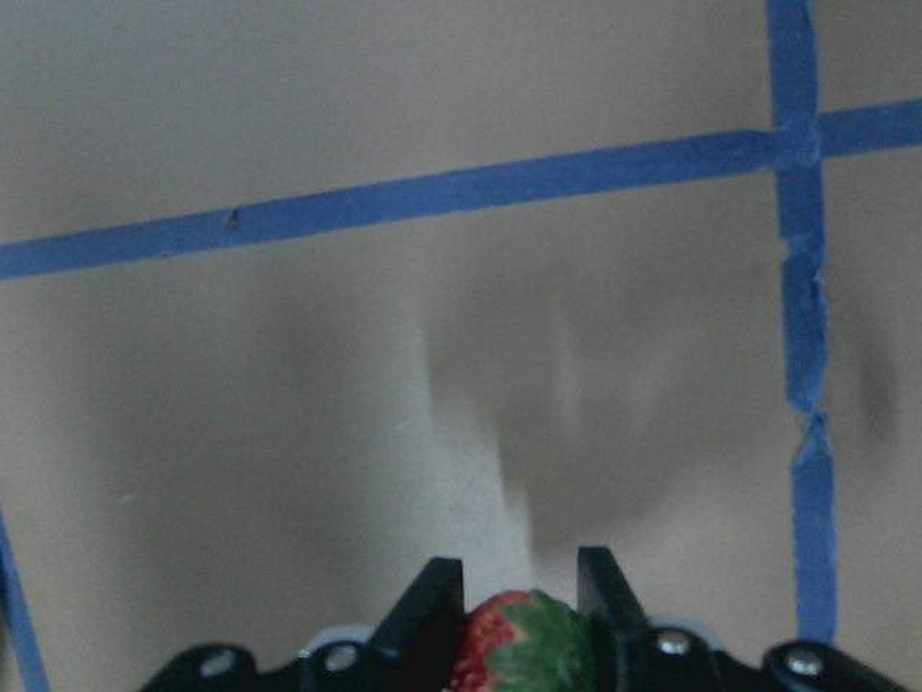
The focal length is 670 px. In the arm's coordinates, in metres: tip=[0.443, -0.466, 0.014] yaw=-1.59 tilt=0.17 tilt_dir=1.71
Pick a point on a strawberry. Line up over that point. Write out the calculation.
Strawberry: at (520, 645)
Spot straight below the gripper: (513, 589)
Error right in the picture ≈ 0.005 m
Error up in the picture ≈ 0.007 m (measured in the arm's xy plane; from this camera angle, the point appears below the landing spot)
Picture right, in the arm's axes = (cos(yaw), sin(yaw)) = (cos(-1.59), sin(-1.59)) = (-0.019, -1.000)
Picture up, in the arm's axes = (-sin(yaw), cos(yaw)) = (1.000, -0.019)
Move = error right × picture right + error up × picture up = 0.005 × (-0.019, -1.000) + 0.007 × (1.000, -0.019) = (0.007, -0.005) m
Target = tip + move = (0.443, -0.466) + (0.007, -0.005) = (0.450, -0.471) m
Length of the move = √(0.007² + (-0.005)²) = 0.009 m
Lined up before the move (within 0.02 m)? 0.009 < 0.02, so yes
